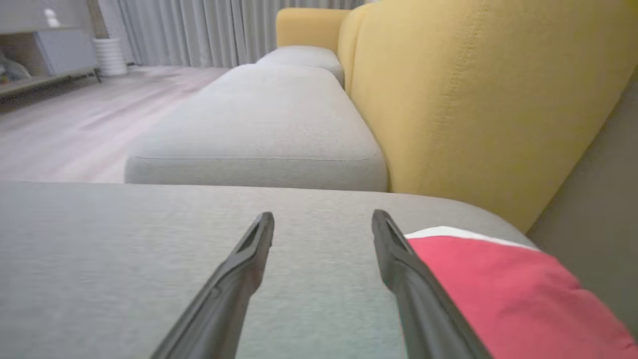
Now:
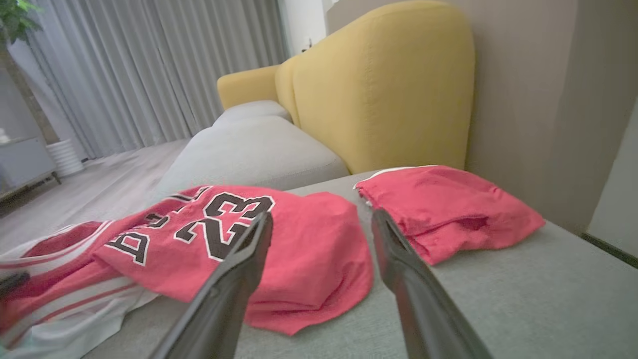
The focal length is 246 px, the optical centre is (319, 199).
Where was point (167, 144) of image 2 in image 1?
[212, 70]
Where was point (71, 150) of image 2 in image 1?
[117, 51]
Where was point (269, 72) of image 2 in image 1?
[336, 16]
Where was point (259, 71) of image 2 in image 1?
[326, 12]
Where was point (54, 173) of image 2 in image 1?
[96, 70]
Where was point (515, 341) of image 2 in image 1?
out of view
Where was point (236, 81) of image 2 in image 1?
[298, 17]
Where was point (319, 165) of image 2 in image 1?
[352, 158]
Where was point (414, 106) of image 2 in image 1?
[516, 121]
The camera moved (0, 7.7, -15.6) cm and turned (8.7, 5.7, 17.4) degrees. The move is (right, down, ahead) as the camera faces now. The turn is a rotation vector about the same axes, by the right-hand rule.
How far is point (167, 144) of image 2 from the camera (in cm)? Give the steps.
Match in image 1: (212, 70)
Lens distortion: small
Corrected for the turn = (212, 70) rotated by (-8.7, -5.7, -17.4) degrees = (160, 149)
Parallax in x = 160 - 167 = -7 px, too small to triangulate
Depth ~ 316.6 cm
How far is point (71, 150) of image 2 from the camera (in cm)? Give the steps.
Match in image 1: (117, 51)
Lens distortion: too large to triangulate
Depth ~ 255.7 cm
